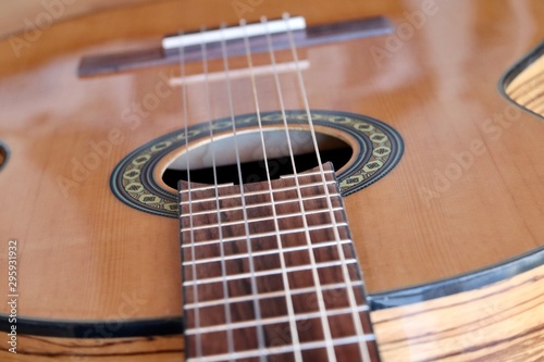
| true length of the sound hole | 9.7 centimeters |
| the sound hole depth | 53.2 centimeters |
